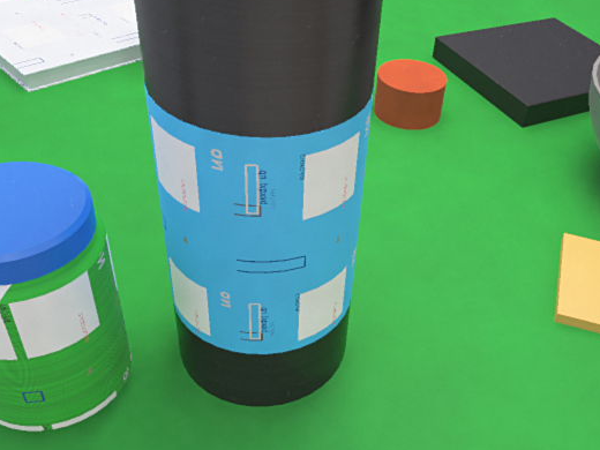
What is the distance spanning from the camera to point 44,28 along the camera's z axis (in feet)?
2.033

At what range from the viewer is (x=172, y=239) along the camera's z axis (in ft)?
0.978

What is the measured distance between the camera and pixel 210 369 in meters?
0.334

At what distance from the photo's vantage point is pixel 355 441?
1.071ft

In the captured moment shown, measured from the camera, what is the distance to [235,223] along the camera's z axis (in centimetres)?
26.8

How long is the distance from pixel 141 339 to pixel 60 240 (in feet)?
0.376

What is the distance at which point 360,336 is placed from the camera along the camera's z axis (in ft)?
1.240

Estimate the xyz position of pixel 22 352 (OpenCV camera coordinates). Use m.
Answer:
(-0.110, 0.051, 0.290)

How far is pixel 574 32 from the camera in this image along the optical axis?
0.659 m

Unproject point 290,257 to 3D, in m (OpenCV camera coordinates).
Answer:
(-0.004, 0.013, 0.281)

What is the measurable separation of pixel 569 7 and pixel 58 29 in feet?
1.767

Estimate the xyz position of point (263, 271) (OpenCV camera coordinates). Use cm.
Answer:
(-1.4, 1.9, 28.3)

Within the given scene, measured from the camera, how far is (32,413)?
1.035ft

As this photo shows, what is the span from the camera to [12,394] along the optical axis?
0.307 m
